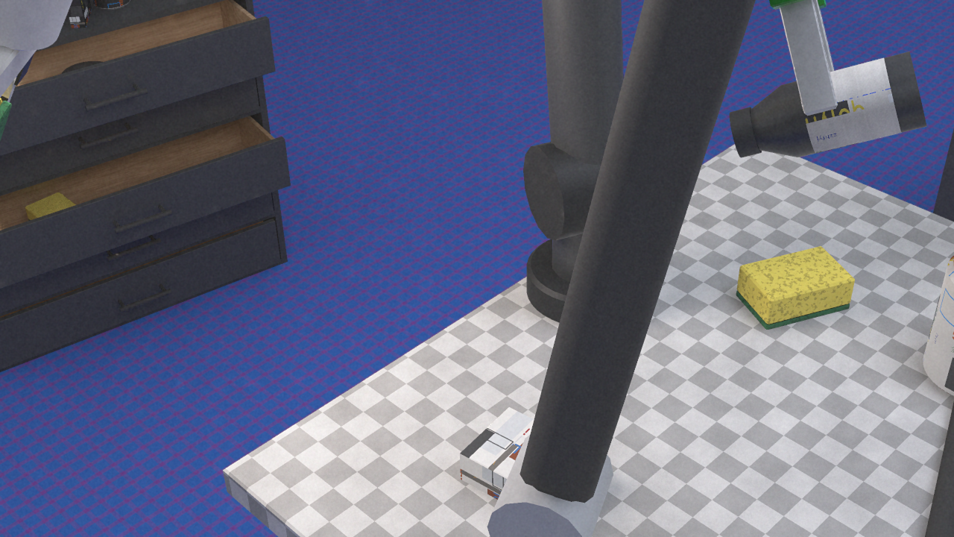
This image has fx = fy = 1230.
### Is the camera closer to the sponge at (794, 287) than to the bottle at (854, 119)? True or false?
false

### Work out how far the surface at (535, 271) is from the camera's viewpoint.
117 cm

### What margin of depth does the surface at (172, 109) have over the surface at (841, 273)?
117 cm

